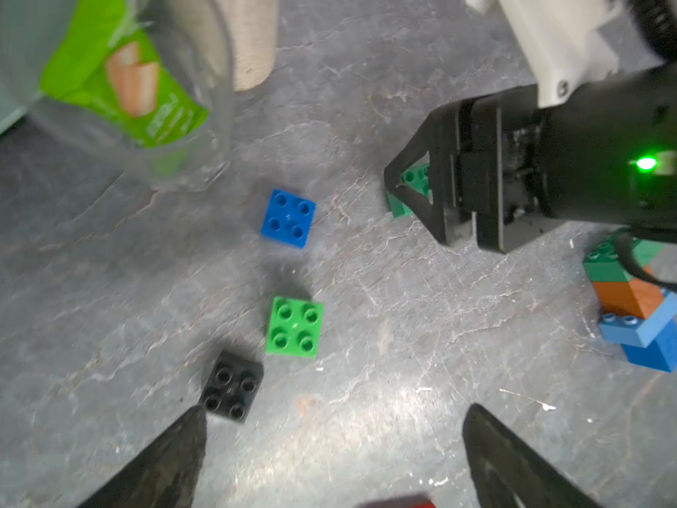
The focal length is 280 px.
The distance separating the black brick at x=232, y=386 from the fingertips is 11.1 cm.
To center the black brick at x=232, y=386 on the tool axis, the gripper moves 6.4 cm left and 6.3 cm down.
